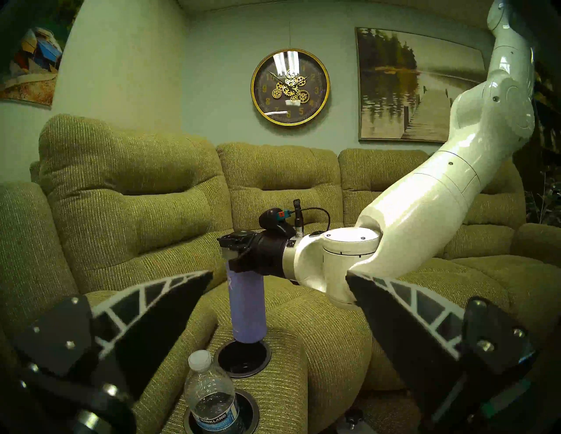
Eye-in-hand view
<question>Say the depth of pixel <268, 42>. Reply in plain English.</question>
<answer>Roughly 156.7 centimeters.</answer>
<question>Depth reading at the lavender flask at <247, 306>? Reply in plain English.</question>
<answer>41.0 centimeters or so.</answer>
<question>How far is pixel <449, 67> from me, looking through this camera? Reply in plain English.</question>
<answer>Around 138.1 centimeters.</answer>
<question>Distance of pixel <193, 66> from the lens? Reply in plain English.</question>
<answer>I'd say 166.2 centimeters.</answer>
